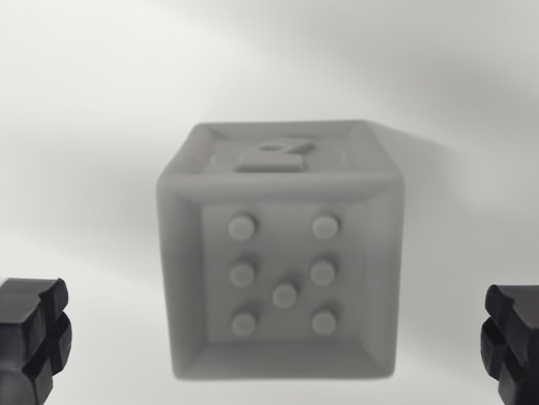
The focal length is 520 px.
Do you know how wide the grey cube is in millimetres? 55 mm
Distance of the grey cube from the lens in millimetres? 120 mm
